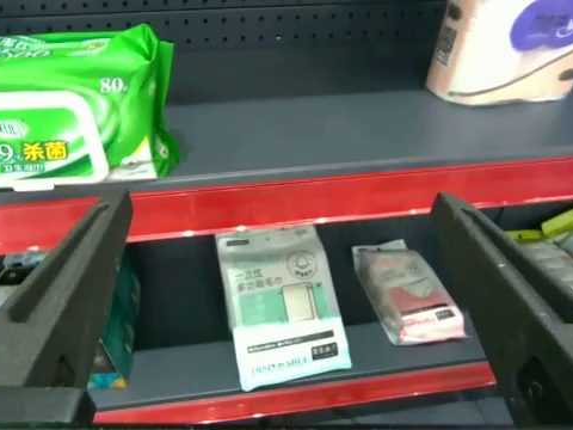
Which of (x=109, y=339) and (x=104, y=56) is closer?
(x=104, y=56)

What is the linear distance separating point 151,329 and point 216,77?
0.425 meters

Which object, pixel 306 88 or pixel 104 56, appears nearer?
pixel 104 56

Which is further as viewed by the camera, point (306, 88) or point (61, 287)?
point (306, 88)

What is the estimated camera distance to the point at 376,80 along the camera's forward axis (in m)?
0.450

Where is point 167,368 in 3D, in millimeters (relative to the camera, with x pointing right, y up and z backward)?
(-185, -240, -591)

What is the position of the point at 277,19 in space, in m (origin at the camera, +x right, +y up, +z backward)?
(-0.012, 0.253, -0.511)

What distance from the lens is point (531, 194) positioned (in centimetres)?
34.7

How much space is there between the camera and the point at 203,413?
0.564 meters

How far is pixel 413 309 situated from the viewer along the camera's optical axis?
25.42 inches

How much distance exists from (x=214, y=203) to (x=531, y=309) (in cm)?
23.8

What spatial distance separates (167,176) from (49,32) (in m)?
0.331

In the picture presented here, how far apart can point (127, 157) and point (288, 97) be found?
0.652 ft

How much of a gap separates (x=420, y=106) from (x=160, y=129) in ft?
0.843

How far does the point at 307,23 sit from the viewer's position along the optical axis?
523mm

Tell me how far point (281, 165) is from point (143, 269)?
1.679 ft

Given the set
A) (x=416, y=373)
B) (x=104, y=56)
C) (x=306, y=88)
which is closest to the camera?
(x=104, y=56)

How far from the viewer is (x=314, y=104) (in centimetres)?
39.8

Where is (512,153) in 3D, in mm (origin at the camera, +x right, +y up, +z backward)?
(186, 50, -336)

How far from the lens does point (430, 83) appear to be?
428mm

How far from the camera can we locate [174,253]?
0.747 m

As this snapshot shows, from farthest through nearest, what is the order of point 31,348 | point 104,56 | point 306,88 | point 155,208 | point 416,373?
point 416,373 → point 306,88 → point 155,208 → point 104,56 → point 31,348

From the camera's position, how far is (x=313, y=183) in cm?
30.4
